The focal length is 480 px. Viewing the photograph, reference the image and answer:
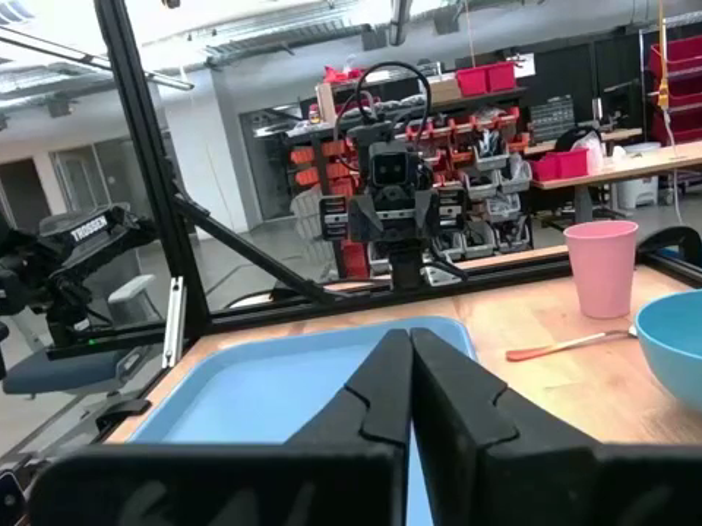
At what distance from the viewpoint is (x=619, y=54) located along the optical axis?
13.673ft

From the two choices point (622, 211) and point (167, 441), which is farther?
point (622, 211)

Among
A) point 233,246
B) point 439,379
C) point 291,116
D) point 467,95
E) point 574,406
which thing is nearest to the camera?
point 439,379

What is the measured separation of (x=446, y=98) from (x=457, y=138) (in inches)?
7.53

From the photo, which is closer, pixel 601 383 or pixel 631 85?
pixel 601 383

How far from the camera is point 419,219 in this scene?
571mm

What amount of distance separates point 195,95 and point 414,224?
18.041 ft

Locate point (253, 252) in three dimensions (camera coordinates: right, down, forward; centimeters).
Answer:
(-15.8, -1.8, 77.5)

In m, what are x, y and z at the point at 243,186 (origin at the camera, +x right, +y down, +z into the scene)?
(-1.264, -0.906, 5.599)

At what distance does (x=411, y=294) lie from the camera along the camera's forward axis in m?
0.75

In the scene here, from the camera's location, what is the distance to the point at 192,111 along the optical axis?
5456mm

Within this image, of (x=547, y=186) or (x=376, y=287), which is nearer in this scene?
(x=376, y=287)

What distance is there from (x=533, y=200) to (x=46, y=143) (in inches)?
201.61

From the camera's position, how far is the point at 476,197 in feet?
7.43

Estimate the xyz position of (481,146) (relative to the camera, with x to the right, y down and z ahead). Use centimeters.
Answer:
(61.4, -54.5, 219.9)

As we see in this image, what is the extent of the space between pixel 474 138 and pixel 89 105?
14.862ft

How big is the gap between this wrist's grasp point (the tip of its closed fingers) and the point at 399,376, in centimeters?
3.0

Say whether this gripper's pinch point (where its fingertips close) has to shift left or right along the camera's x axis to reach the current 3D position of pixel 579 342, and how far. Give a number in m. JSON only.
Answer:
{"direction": "right", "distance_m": 0.244}

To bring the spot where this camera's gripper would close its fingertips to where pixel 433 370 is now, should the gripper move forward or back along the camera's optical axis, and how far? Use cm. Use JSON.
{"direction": "back", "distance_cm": 2.7}

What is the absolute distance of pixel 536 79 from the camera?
4.33 m

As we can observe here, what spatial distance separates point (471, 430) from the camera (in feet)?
0.20

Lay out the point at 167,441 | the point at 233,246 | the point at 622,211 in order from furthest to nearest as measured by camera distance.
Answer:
the point at 622,211 → the point at 233,246 → the point at 167,441

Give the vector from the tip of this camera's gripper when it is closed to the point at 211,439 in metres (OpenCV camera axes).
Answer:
(-0.155, 0.160, 0.371)

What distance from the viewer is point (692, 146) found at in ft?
8.18

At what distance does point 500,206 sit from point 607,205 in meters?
2.35

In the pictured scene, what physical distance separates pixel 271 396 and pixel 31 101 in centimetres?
581.4

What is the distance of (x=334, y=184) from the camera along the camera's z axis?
9.081 feet
